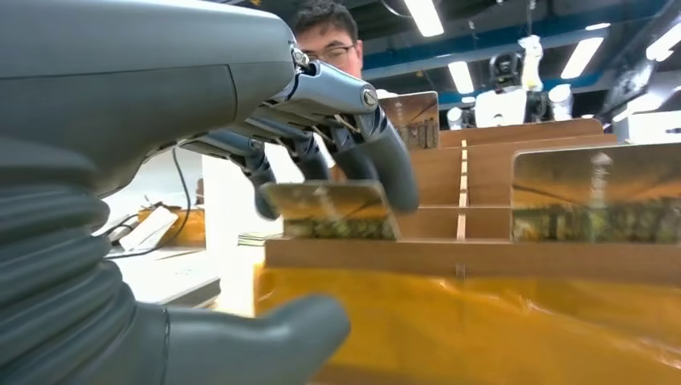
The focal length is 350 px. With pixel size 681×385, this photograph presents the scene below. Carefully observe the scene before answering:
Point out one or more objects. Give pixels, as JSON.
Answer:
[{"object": "upright room key", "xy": [333, 210]}]

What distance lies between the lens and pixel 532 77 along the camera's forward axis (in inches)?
68.60

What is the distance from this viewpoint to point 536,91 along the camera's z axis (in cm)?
173.5
